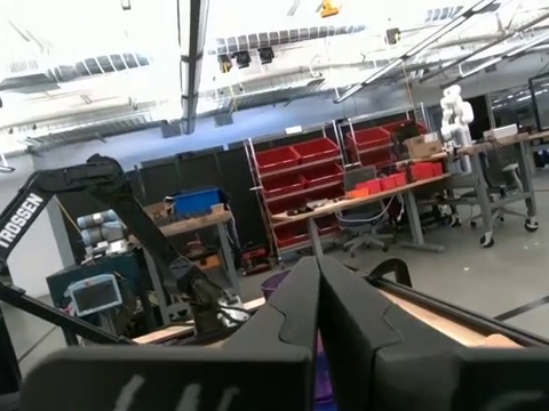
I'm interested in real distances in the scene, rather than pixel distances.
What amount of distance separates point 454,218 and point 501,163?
3.168 ft

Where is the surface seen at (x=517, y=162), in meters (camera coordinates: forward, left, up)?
(3.407, -2.275, 0.402)

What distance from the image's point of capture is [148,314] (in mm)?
2594

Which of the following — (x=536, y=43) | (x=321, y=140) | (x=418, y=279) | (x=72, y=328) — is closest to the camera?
(x=72, y=328)

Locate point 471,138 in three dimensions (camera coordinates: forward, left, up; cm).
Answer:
(324.0, -174.9, 59.4)

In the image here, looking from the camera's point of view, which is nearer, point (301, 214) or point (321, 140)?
point (301, 214)

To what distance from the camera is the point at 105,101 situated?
428.7 centimetres

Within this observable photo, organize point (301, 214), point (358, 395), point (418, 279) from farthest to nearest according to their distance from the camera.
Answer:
point (301, 214)
point (418, 279)
point (358, 395)

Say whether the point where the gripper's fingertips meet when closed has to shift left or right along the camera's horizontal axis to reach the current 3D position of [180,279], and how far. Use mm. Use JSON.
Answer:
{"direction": "left", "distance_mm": 190}

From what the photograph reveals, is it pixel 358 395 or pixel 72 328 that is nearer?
pixel 358 395

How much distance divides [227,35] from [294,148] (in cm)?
134.8

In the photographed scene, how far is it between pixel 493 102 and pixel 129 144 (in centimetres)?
478.4

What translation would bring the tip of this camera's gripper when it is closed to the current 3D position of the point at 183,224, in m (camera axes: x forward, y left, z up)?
(2.505, 0.653, -0.114)

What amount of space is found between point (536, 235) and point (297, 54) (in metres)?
3.293

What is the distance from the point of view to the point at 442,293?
8.311 feet

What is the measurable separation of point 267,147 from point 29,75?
2371 millimetres

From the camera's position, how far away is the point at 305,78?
4744 millimetres

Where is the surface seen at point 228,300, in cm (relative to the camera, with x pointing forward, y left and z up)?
(79.0, 9.9, -20.4)

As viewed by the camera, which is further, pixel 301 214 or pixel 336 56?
pixel 336 56

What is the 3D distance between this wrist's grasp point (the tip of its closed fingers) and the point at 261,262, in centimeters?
387.5

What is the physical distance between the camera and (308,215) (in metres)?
3.343

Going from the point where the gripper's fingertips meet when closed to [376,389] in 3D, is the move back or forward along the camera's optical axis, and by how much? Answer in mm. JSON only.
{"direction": "back", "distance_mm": 50}

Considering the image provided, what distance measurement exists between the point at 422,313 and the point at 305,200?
11.277 feet

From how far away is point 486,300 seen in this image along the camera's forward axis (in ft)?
7.494

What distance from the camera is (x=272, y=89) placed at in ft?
15.444

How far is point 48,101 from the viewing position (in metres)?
3.967

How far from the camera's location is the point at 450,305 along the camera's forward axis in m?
0.583
